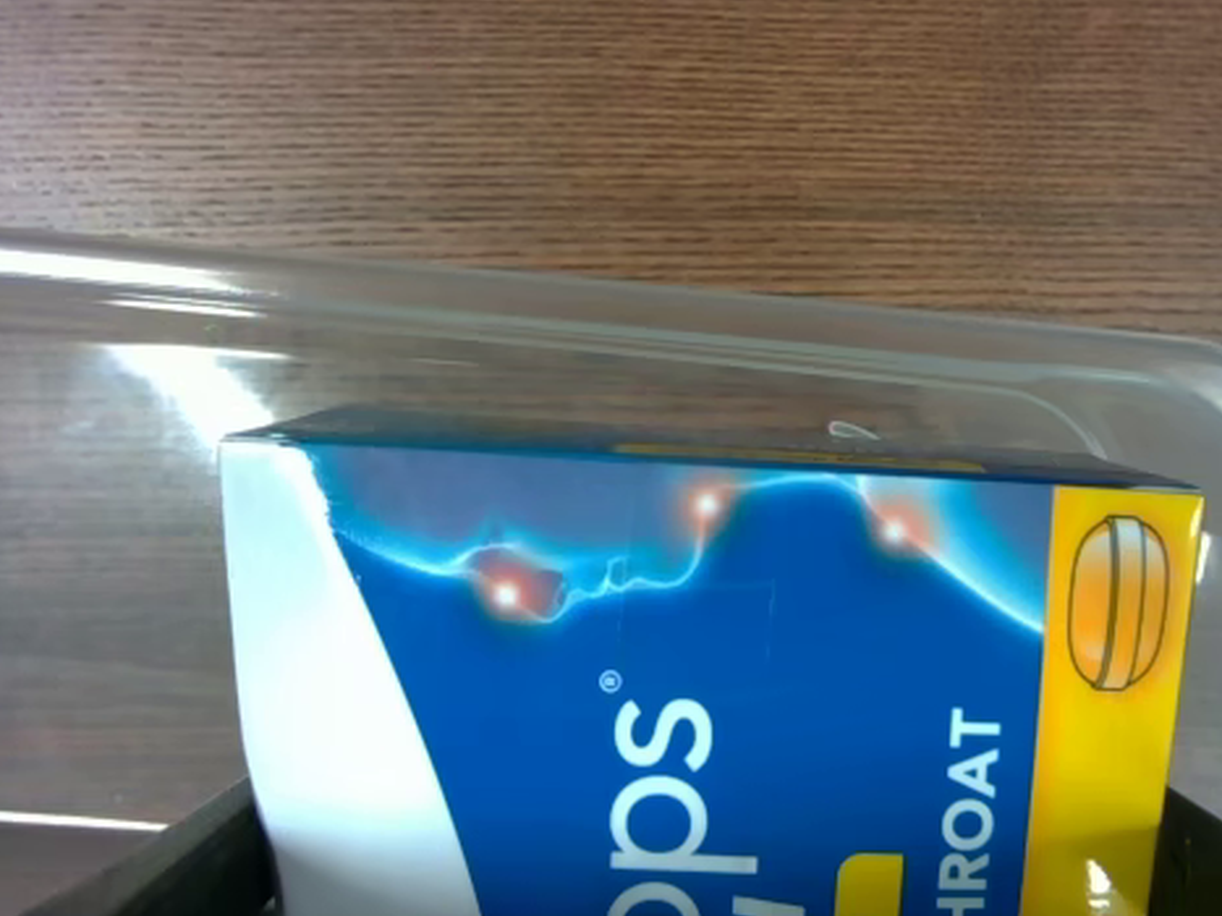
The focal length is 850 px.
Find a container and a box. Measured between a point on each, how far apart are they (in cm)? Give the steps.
Container: at (92, 354), depth ≈ 18.4 cm
Box: at (673, 684), depth ≈ 6.6 cm
Offset in the image plane ≈ 14.0 cm
Depth offset = 18.4 - 6.6 = 11.8 cm
Total distance = sqrt(offset in the image plane^2 + depth offset^2) = sqrt(14.0^2 + 11.8^2) = 18.3 cm
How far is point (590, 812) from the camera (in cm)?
6.7
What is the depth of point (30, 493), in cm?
18.6
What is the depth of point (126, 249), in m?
0.182
